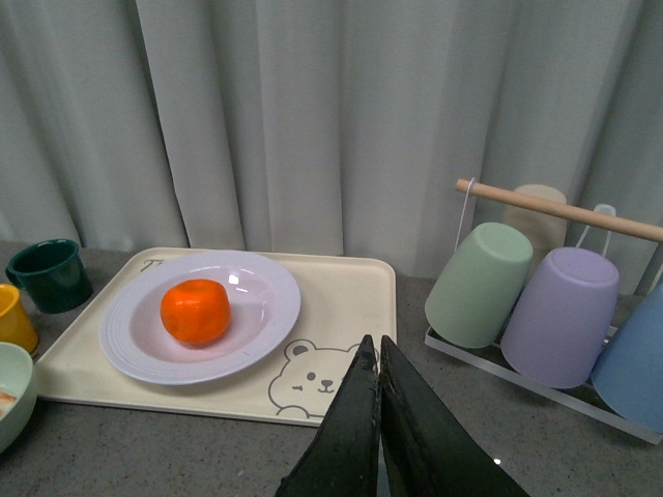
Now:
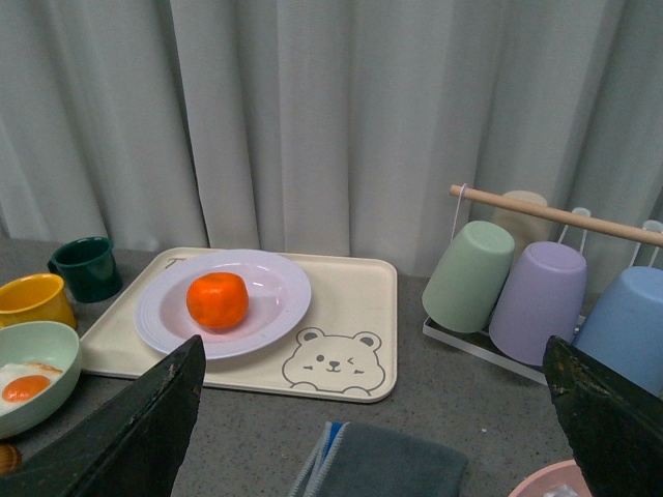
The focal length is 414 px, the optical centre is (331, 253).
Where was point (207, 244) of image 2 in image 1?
[187, 243]
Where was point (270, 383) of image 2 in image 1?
[255, 408]
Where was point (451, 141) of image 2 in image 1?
[455, 128]
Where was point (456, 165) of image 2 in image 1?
[461, 155]
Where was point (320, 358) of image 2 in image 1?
[311, 376]
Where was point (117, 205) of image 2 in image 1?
[86, 202]
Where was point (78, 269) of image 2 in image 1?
[39, 277]
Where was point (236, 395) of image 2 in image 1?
[216, 422]
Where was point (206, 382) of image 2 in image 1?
[182, 410]
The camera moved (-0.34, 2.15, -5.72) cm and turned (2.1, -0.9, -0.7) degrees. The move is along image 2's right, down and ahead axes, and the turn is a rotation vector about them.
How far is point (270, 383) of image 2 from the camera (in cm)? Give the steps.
Match in image 1: (255, 408)
Lens distortion: small
Corrected for the turn = (255, 408) rotated by (-2.1, 0.9, 0.7) degrees = (259, 424)
Disparity in y = 424 − 383 = 41 px
Pixels from centre = 424 − 253 = 171 px
Depth = (focal length × move down − pixels from centre × move ahead) / disparity = (414 × 2.15 − 171 × (-5.72)) / 41 = (890.1 − (-978.12)) / 41 = 1868.22 / 41 = 45.6 cm
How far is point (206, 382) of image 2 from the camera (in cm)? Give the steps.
Match in image 1: (182, 410)
Lens distortion: small
Corrected for the turn = (182, 410) rotated by (-2.1, 0.9, 0.7) degrees = (185, 425)
Disparity in y = 425 − 382 = 43 px
Pixels from centre = 425 − 253 = 172 px
Depth = (focal length × move down − pixels from centre × move ahead) / disparity = (414 × 2.15 − 172 × (-5.72)) / 43 = (890.1 − (-983.84)) / 43 = 1873.94 / 43 = 43.6 cm
